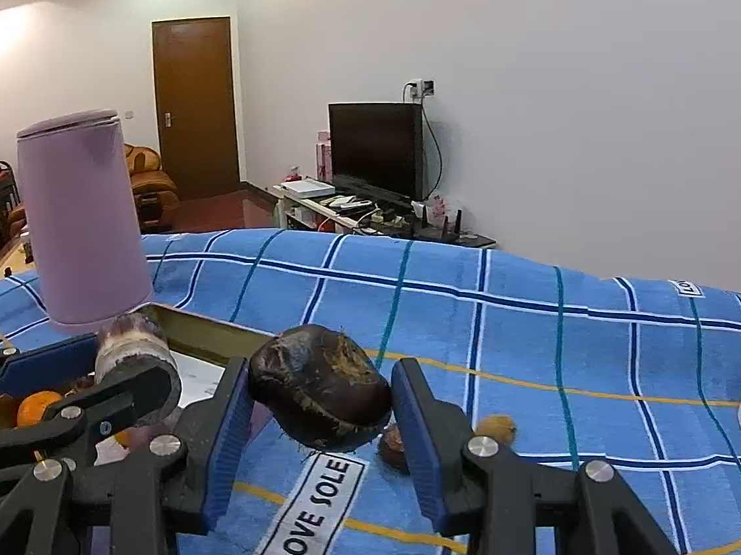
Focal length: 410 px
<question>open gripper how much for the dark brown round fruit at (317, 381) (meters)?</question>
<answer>0.040</answer>
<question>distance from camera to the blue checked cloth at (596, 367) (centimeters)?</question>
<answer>27.8</answer>
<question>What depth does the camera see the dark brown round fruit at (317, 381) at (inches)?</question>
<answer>4.1</answer>
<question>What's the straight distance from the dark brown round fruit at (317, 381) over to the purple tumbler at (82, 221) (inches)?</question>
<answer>13.6</answer>
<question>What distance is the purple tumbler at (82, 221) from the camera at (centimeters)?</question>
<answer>34.9</answer>
